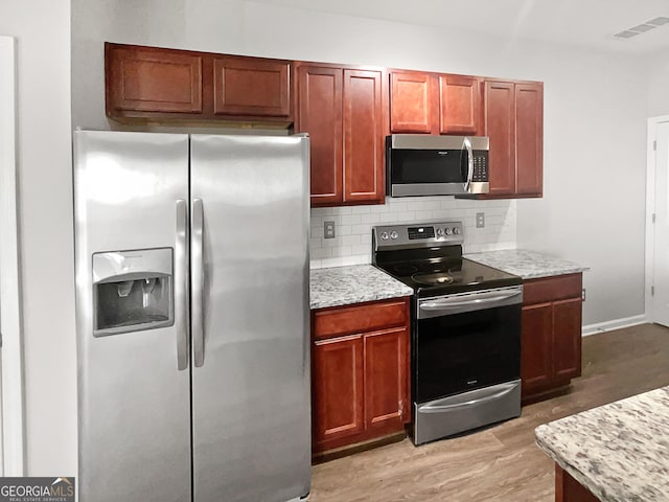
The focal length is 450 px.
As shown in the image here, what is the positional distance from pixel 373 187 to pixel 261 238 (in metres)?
1.08

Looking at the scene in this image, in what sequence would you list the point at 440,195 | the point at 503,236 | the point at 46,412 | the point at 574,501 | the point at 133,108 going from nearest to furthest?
the point at 574,501 < the point at 46,412 < the point at 133,108 < the point at 440,195 < the point at 503,236

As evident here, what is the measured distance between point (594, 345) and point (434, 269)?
2163mm

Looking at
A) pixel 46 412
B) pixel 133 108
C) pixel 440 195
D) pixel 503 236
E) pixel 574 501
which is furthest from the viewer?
pixel 503 236

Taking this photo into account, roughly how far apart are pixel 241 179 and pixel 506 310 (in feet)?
5.97

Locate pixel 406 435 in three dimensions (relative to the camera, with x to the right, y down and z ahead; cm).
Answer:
(44, 112, 276)

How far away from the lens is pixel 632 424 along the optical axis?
1042 mm

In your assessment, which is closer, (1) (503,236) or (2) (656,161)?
(1) (503,236)

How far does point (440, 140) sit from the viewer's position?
2961mm

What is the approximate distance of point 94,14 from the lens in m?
2.54

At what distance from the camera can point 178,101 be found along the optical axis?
247 centimetres

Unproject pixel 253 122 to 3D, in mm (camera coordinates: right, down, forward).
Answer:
(-481, -760, 2691)

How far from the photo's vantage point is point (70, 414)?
6.73ft

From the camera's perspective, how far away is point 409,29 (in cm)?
334

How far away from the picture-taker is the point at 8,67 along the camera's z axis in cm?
184

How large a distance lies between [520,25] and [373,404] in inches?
117

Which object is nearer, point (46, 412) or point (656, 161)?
point (46, 412)

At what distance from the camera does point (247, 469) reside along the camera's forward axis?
2.10 m

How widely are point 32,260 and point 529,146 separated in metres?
3.19

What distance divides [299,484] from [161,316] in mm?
1080

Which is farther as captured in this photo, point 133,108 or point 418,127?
point 418,127

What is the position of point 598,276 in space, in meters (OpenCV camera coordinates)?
(2.58, 0.25, 4.44)

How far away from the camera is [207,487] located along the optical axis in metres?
2.04
